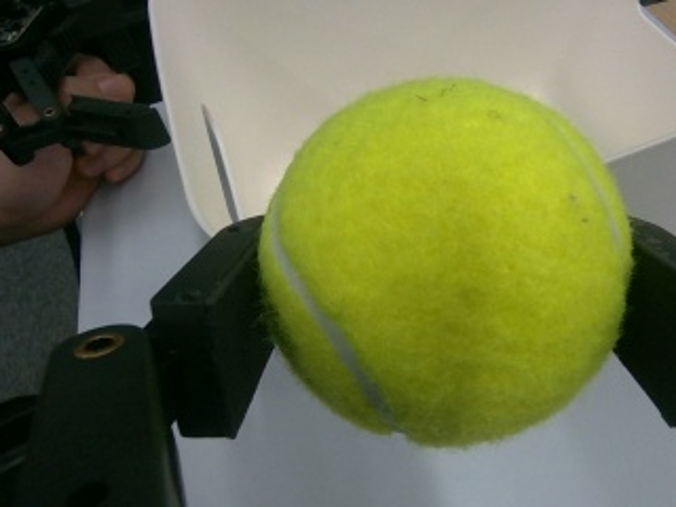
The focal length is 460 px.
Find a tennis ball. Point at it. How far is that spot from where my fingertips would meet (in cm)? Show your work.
Where the fingertips would meet: pixel (439, 280), depth: about 11.2 cm
Tennis ball: pixel (444, 252), depth: about 6.8 cm
Forward = object depth - fingertip depth = 6.8 - 11.2 = -4.4 cm
Right of the fingertips: about -0.3 cm
Down from the fingertips: about -0.7 cm
Straight-line distance = sqrt(forward^2 + right^2 + down^2) = sqrt((-4.4)^2 + (-0.3)^2 + (-0.7)^2) = 4.5 cm
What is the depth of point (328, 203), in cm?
7.2
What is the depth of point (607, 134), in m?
0.316
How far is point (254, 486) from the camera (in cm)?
23.1
